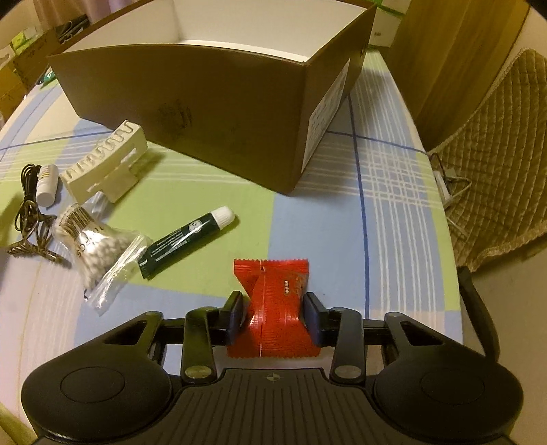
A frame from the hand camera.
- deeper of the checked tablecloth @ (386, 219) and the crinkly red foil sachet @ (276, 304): the checked tablecloth
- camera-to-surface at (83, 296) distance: 16cm
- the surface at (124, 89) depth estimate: 16cm
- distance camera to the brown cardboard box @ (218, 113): 15cm
